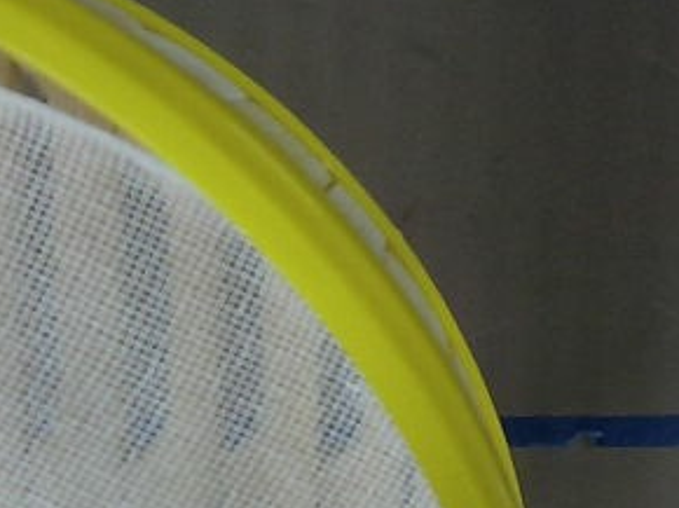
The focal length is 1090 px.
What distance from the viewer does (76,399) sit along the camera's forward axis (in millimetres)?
180

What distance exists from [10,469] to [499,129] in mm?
176

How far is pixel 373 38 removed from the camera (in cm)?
31.1

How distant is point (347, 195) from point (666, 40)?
0.197 m

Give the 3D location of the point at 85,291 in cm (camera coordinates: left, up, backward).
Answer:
(3.9, -0.6, -17.4)

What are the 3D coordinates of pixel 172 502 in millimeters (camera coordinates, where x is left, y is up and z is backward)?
(27, -41, -181)

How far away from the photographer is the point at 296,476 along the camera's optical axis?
0.566ft

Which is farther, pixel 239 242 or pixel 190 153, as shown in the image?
pixel 239 242

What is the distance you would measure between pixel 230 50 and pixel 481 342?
4.35 inches

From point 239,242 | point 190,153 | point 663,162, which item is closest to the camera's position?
point 190,153

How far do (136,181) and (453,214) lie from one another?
16.4 cm

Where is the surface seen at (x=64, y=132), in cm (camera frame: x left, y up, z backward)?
(3.9, 1.7, -16.3)

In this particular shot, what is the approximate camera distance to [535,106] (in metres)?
0.310

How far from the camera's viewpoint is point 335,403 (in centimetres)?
16.6

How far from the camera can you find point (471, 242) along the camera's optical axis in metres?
0.316

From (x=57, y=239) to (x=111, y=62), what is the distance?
0.172ft

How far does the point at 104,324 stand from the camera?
0.573ft

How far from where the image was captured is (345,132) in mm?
315

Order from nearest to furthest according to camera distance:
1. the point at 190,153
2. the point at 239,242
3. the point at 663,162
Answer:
the point at 190,153 → the point at 239,242 → the point at 663,162

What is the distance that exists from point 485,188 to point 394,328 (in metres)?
0.193

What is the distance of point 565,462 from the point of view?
12.70 inches

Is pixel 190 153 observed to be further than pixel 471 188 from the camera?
No

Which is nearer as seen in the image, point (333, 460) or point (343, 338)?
point (343, 338)
